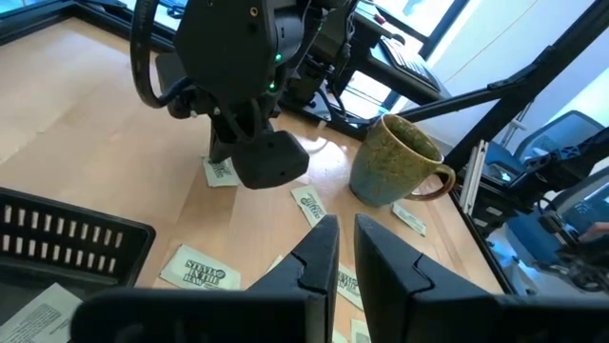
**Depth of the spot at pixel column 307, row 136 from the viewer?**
0.521 metres

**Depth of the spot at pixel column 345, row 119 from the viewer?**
0.582 metres

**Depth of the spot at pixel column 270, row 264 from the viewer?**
0.298 metres

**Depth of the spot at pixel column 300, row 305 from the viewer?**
0.035 metres

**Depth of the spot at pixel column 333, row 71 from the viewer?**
0.517 metres

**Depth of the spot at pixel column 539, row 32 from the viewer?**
2.415 metres

